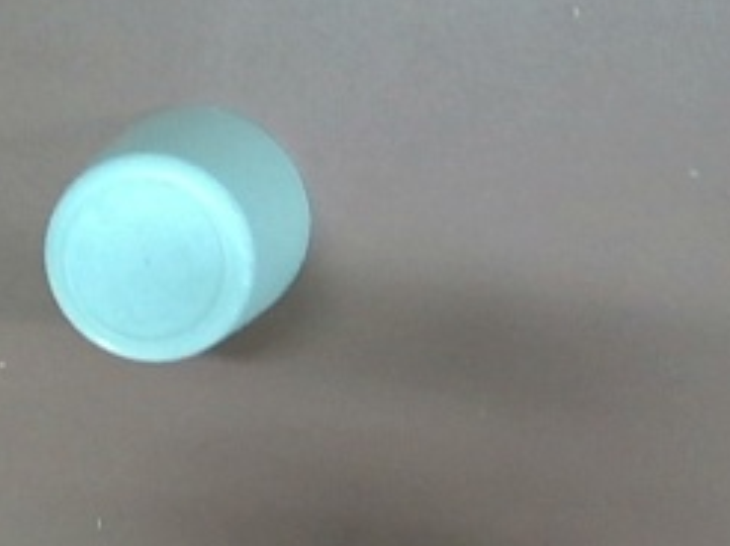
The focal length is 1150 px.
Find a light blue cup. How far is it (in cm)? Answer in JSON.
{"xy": [182, 229], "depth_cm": 30.2}
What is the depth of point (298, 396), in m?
0.40
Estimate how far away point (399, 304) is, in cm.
39.1
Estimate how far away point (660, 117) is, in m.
0.37
